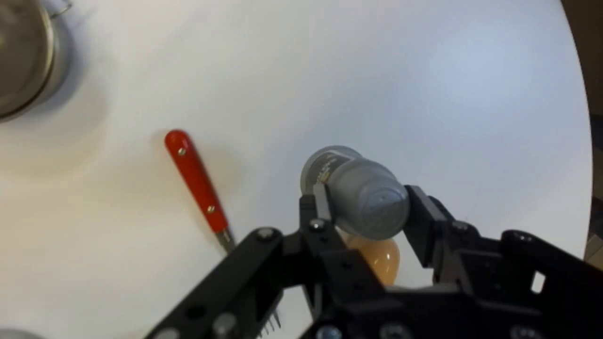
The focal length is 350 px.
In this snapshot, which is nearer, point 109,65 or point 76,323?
point 109,65

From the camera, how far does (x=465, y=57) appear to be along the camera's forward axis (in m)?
0.277

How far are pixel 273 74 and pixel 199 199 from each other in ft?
0.363

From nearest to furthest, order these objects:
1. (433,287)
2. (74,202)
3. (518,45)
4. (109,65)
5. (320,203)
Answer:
(433,287) < (320,203) < (109,65) < (74,202) < (518,45)

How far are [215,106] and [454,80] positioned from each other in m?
0.191

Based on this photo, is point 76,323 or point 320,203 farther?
point 76,323

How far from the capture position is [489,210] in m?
0.322

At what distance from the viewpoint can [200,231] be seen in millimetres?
282

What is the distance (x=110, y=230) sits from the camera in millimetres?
270

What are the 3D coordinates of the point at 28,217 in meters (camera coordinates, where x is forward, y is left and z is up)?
(0.258, 0.205, -0.035)

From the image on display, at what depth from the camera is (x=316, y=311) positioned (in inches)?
4.38

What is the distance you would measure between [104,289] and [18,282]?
0.062 meters

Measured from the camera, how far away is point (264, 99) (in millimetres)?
261

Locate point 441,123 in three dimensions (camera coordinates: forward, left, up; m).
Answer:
(0.289, -0.116, 0.040)

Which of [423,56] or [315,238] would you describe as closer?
[315,238]

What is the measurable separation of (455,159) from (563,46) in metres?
0.127

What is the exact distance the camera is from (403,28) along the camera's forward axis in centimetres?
26.3

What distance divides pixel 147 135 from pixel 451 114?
0.242 meters

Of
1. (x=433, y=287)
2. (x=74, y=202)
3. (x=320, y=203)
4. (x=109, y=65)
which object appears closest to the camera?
(x=433, y=287)

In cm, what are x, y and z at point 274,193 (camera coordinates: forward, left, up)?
(28.3, 2.4, -1.9)

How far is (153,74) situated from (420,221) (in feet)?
0.668

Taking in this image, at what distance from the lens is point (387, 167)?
0.293 m

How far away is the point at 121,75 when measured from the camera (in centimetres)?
24.1
